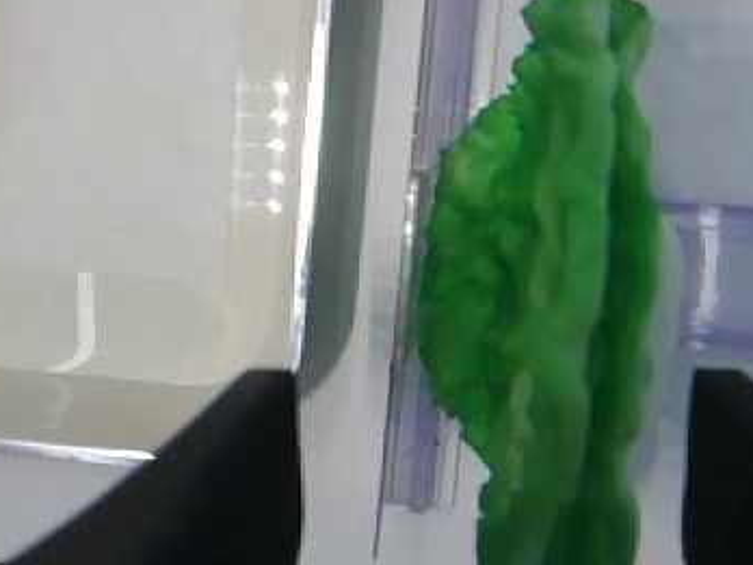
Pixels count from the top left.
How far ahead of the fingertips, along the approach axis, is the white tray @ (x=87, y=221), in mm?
122mm
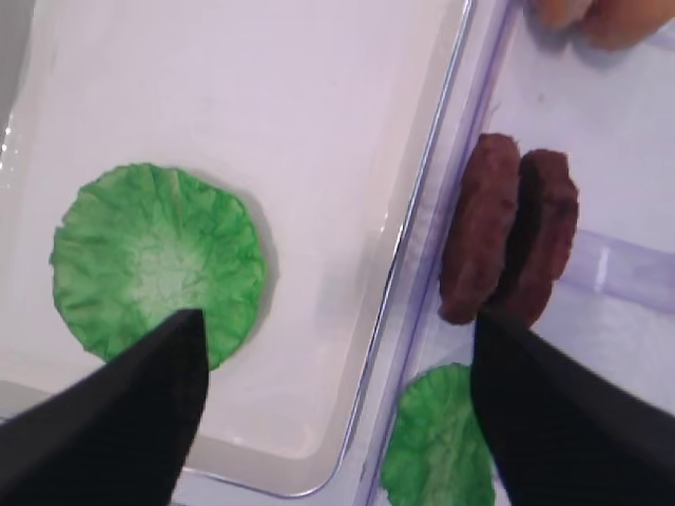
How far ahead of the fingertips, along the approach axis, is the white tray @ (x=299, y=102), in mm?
211mm
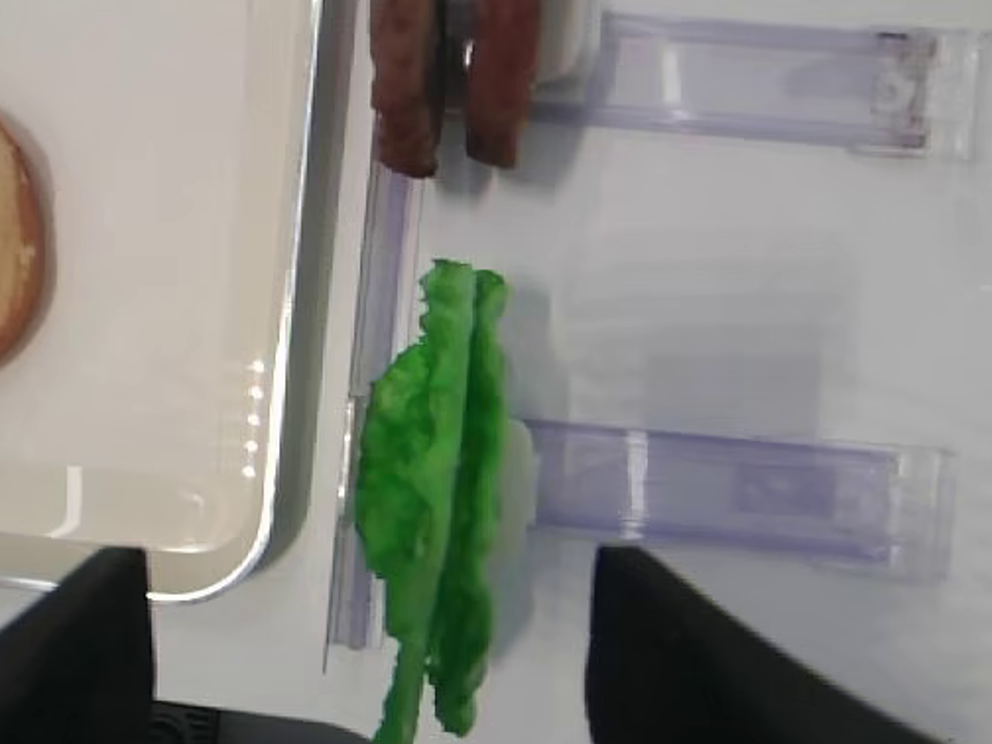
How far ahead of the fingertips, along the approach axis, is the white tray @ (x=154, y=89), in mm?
221mm
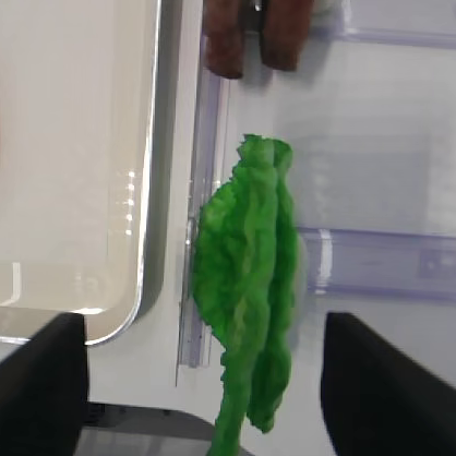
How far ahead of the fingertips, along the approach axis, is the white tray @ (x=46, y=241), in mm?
153mm
